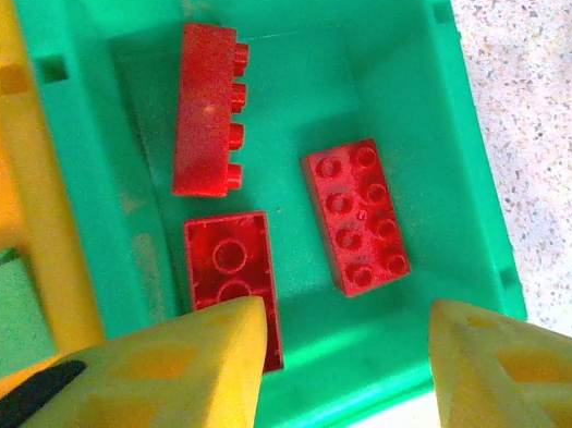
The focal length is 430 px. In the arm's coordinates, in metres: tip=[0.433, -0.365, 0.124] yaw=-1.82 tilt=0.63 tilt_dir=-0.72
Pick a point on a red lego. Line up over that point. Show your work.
Red lego: at (366, 253)
Where the gripper would land: (275, 259)
Offset right in the picture ≈ 0.036 m
Offset up in the picture ≈ 0.004 m
Picture right, in the arm's axes = (cos(yaw), sin(yaw)) = (cos(-1.82), sin(-1.82)) = (-0.247, -0.969)
Picture up, in the arm's axes = (-sin(yaw), cos(yaw)) = (0.969, -0.247)
Move = offset right × picture right + offset up × picture up = 0.036 × (-0.247, -0.969) + 0.004 × (0.969, -0.247) = (-0.005, -0.036) m
New position = tip + move = (0.433, -0.365) + (-0.005, -0.036) = (0.428, -0.401) m
Length of the move = √((-0.005)² + (-0.036)²) = 0.036 m
Lined up before the move (within 0.02 m)? 0.036 ≥ 0.02, so no
